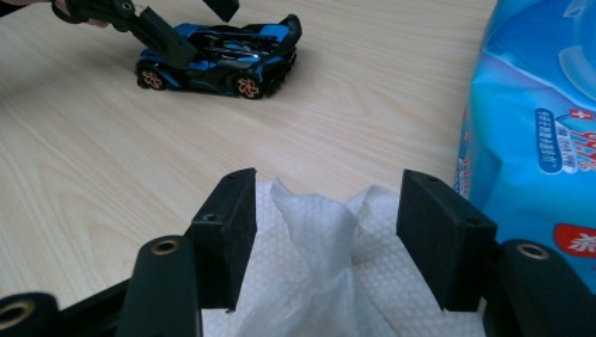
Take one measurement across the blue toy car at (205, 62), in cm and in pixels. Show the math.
Actual size: about 13.2 cm
Edge pixels: (135, 69), (296, 54)
Size in the image = sqrt((296 - 135)^2 + (69 - 54)^2) = 162 px
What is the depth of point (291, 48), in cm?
22.7
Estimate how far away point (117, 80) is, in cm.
27.9
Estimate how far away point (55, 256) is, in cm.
17.2
